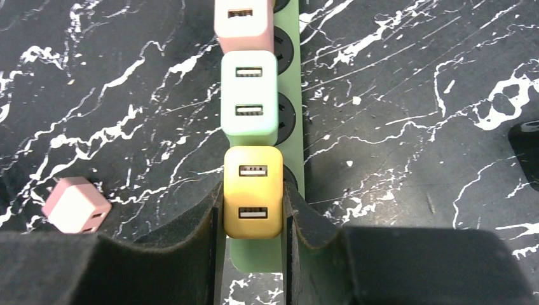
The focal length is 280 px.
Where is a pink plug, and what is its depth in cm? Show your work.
Pixel: (75, 209)
Opposite edges: (52, 190), (100, 224)
Apparent size = sqrt((100 - 52)^2 + (224 - 190)^2) = 59 px
Actual size ≈ 5.2 cm
Depth = focal length * actual size / apparent size = 280 * 5.2 / 59 = 24.7 cm
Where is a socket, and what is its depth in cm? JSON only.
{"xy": [283, 46], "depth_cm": 17.5}
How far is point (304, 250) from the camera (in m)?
0.070
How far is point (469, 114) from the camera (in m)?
0.193
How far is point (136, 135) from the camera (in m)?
0.261
